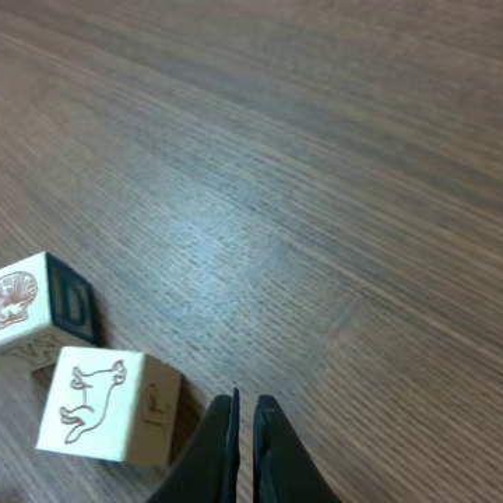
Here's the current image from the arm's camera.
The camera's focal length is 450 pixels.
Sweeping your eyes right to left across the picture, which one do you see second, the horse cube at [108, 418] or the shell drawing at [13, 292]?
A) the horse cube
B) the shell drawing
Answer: B) the shell drawing
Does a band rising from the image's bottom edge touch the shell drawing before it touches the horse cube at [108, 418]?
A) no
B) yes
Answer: A) no
